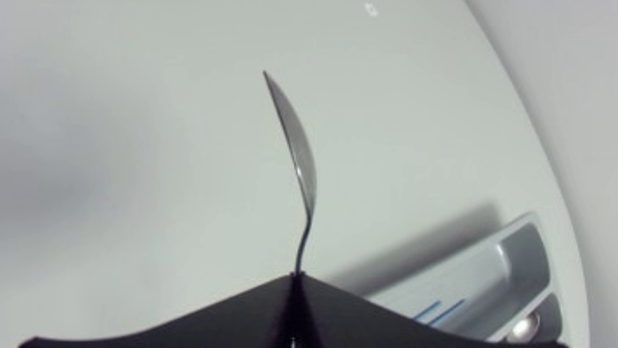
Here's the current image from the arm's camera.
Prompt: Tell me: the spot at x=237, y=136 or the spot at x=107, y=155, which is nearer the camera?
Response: the spot at x=107, y=155

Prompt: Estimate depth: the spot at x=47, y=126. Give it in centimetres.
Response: roughly 24.0 centimeters

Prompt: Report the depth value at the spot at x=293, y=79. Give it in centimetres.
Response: roughly 36.1 centimeters

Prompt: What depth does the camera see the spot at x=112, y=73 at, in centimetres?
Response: roughly 27.7 centimeters

